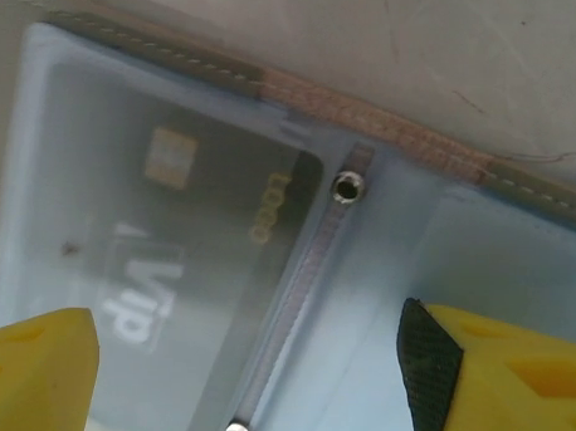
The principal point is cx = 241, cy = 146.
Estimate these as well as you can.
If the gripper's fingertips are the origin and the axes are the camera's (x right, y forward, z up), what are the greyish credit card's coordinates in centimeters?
(-1.7, 0.6, 2.1)
